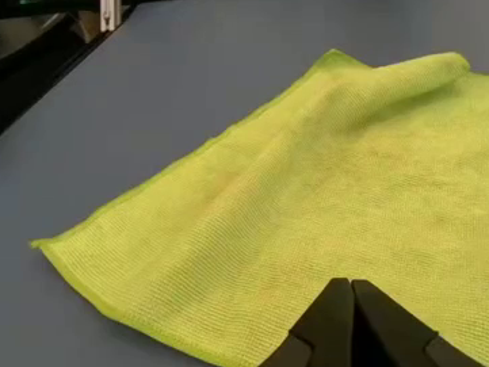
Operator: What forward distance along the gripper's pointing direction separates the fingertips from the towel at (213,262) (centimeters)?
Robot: 11.2 cm
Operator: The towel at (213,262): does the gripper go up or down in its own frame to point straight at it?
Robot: down
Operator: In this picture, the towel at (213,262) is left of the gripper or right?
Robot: left
